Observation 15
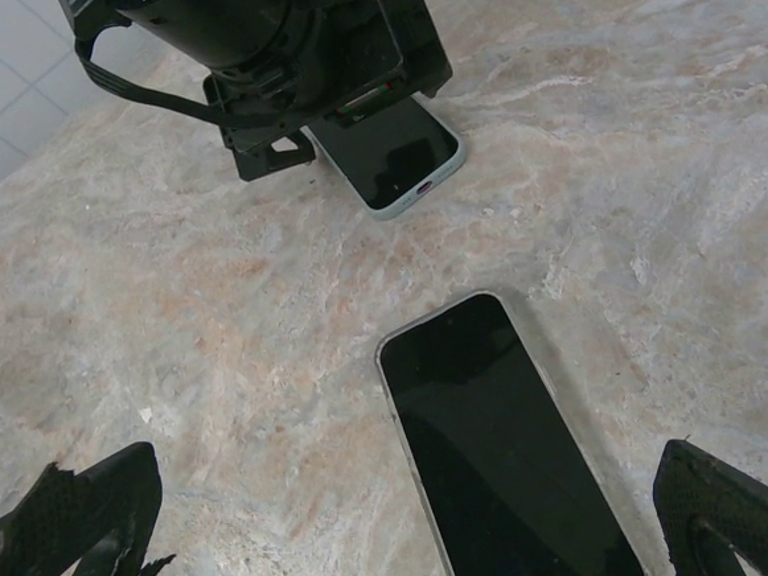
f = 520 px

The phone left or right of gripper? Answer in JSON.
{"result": "right"}
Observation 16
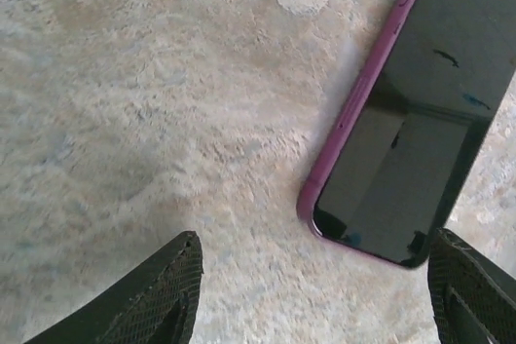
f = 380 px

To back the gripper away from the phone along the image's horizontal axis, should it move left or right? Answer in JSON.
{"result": "left"}
